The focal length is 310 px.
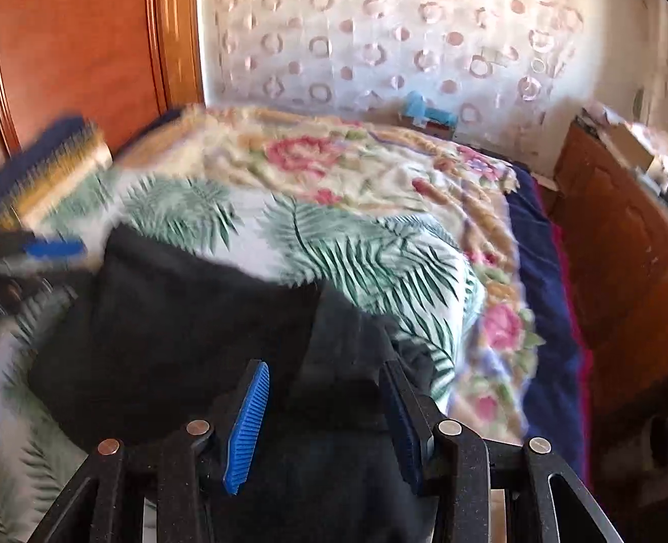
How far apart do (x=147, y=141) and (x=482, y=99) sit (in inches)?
65.20

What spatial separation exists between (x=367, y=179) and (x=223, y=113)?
2.407 ft

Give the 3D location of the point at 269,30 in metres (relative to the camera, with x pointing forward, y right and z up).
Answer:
(1.468, -0.367, 1.462)

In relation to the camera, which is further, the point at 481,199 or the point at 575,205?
the point at 575,205

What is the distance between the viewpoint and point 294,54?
1.56 m

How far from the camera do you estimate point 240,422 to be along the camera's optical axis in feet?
0.26

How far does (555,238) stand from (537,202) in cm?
21.4

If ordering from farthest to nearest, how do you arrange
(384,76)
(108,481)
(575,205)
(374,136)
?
(384,76)
(575,205)
(374,136)
(108,481)

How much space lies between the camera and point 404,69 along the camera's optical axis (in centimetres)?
148.3

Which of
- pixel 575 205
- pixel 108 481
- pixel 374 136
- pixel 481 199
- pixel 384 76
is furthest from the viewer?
pixel 384 76

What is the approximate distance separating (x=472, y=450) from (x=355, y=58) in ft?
6.29

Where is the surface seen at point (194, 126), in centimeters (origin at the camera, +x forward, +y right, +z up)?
(104.9, -53.1, 56.9)

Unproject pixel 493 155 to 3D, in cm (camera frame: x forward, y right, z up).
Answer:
(154.0, 90.0, 66.7)

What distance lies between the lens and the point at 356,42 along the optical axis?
1435mm

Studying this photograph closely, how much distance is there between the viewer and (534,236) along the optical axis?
30.82 inches

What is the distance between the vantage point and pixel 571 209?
1324mm

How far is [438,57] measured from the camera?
1375 millimetres

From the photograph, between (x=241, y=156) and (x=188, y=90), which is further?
(x=188, y=90)

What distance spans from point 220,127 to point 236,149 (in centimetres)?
19.2

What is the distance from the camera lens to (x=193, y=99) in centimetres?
181.5

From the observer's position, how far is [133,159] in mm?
864

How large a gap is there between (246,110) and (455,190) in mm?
923
